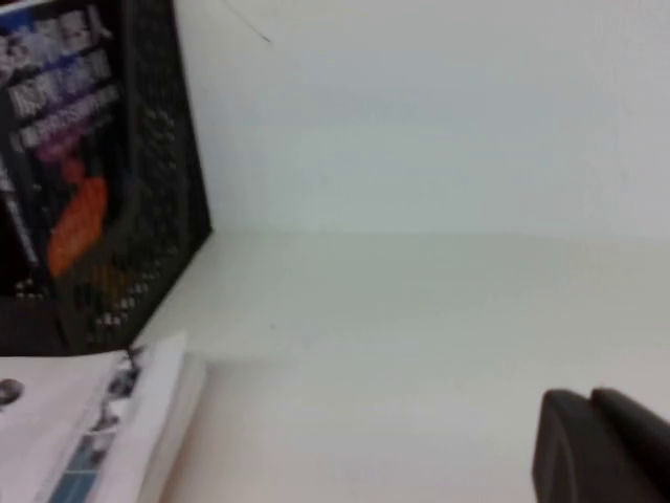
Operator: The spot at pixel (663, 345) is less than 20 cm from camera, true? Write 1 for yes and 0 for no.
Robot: 0
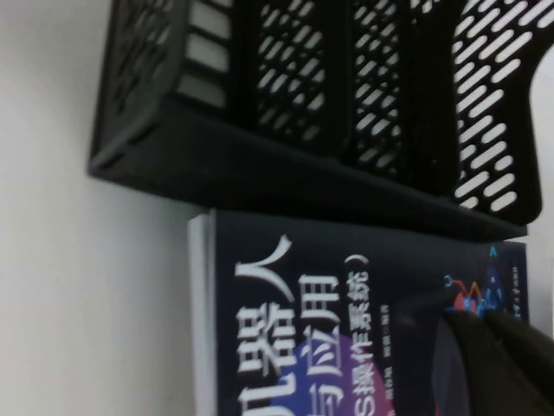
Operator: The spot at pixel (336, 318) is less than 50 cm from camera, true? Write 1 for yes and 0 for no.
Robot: 1
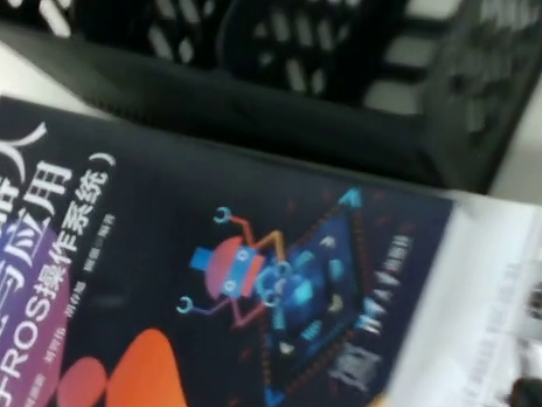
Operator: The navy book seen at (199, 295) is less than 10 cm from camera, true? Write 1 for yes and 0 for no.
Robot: 0
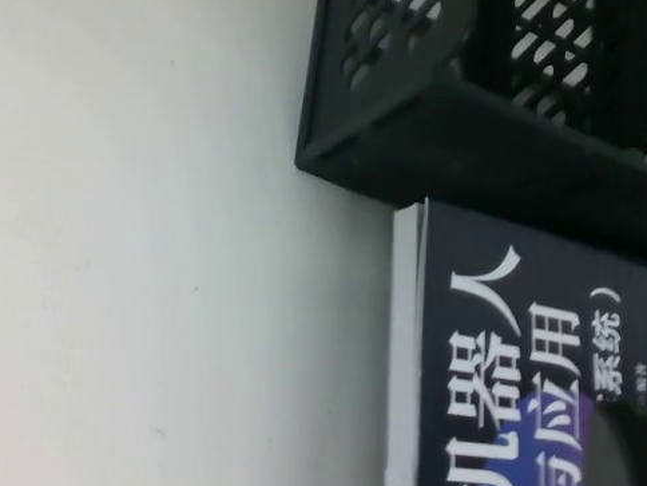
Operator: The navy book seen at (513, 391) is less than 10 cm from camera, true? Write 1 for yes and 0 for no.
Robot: 0
